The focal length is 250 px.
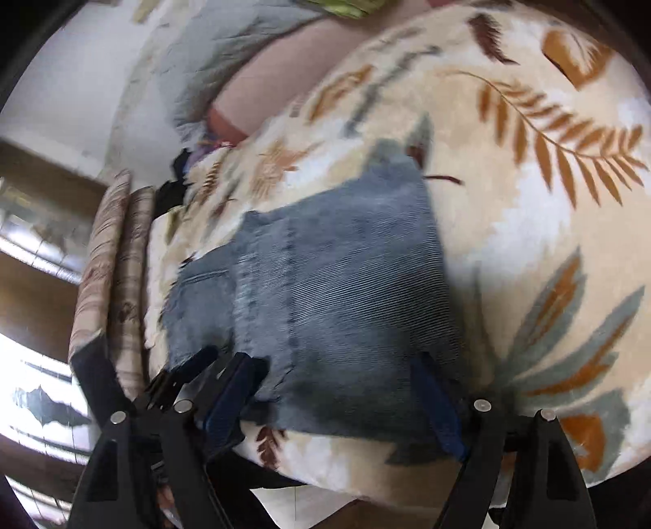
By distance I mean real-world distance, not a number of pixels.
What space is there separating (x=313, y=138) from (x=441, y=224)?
26.3 cm

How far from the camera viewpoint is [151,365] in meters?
0.52

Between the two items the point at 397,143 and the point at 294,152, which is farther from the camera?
the point at 294,152

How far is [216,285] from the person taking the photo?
298 mm

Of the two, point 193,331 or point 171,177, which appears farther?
point 171,177

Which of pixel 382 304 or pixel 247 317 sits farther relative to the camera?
pixel 247 317

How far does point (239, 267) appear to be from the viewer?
27.4 cm

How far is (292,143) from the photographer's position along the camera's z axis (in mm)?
364

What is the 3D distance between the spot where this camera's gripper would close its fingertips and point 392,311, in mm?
44

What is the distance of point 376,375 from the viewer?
140 mm

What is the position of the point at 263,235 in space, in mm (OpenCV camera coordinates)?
(-68, -52, 247)

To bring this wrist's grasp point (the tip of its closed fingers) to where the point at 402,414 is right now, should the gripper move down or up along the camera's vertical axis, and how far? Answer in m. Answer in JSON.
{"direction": "down", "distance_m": 0.035}

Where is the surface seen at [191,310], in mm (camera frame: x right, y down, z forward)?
(-189, 33, 302)

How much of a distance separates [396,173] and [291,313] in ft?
0.45

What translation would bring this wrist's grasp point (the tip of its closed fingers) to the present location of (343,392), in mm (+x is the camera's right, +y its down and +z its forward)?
(8, 32, 21)

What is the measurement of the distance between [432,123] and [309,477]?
31.9 centimetres

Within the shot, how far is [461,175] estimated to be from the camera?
5.73 inches

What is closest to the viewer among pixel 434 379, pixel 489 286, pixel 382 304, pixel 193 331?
pixel 434 379

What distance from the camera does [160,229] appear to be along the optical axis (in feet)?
2.20

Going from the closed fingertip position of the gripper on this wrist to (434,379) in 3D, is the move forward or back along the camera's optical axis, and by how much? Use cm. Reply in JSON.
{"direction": "back", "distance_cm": 4.3}

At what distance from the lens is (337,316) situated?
0.17 m

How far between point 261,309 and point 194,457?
0.589ft

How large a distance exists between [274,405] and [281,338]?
56mm

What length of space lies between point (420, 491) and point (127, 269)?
0.84 metres

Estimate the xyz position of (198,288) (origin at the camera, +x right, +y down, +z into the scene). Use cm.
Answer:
(-18.0, 0.4, 31.0)

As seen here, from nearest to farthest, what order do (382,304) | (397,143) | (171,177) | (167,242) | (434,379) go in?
(434,379) < (382,304) < (397,143) < (167,242) < (171,177)

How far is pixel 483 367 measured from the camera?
0.11 m
